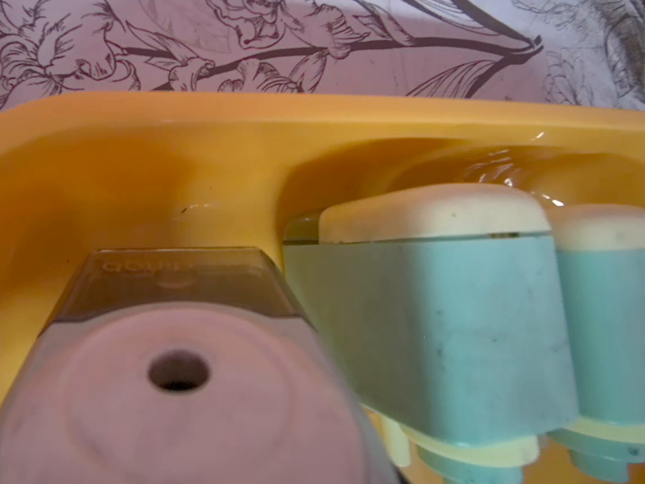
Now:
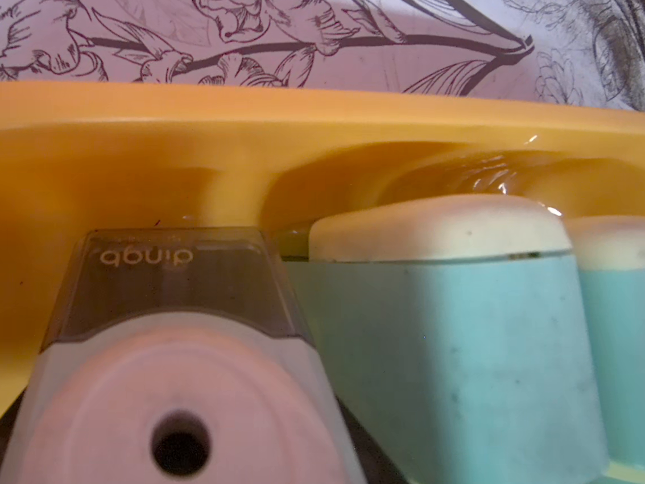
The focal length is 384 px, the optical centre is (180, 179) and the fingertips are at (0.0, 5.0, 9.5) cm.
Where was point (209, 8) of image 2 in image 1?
[229, 18]
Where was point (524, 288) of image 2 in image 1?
[503, 262]
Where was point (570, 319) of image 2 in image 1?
[545, 290]
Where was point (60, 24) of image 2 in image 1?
[98, 36]
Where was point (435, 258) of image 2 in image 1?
[424, 236]
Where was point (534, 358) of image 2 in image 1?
[511, 321]
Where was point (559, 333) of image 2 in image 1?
[535, 302]
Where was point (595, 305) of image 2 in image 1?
[574, 280]
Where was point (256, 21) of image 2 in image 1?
[272, 28]
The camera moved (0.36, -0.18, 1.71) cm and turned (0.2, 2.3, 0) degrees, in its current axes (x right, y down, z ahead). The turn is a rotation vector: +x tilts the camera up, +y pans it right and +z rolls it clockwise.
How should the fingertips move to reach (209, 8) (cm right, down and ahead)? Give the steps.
Same point in image 1: (229, 18)
Lens distortion: small, but non-square pixels can throw off triangulation
Estimated depth ≈ 15.4 cm
Right of the camera ≈ 1.2 cm
Down from the camera ≈ -6.4 cm
Offset = (right, down, depth) − fingertips = (1.2, -6.4, 15.4) − (0.0, 5.0, 9.5) = (1.2, -11.4, 5.9) cm
If I closed now, would that point be between the fingertips? no
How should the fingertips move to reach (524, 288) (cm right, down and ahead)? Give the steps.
Same point in image 1: (503, 262)
Lens distortion: small
Corrected for the turn = (503, 262) rotated by (-0.2, -2.3, 0) degrees = (478, 261)
Parallax in x = 478 − 524 = -46 px
Pixels from centre = 478 − 180 = 298 px
Depth = (focal length × move right − pixels from centre × move ahead) ÷ parallax = (384 × 0.36 − 298 × 1.71) ÷ (-46) = (138.24 − 509.58) ÷ (-46) = -371.34 ÷ (-46) = 8.1 cm
Right of the camera = (x − centre x) × depth ÷ focal length = (524 − 180) × 8.1 ÷ 384 = 7.3 cm
Down from the camera = (y − centre y) × depth ÷ focal length = (288 − 179) × 8.1 ÷ 384 = 2.3 cm
Offset = (right, down, depth) − fingertips = (7.3, 2.3, 8.1) − (0.0, 5.0, 9.5) = (7.3, -2.7, -1.4) cm
If I closed now, would that point be between the fingertips? no
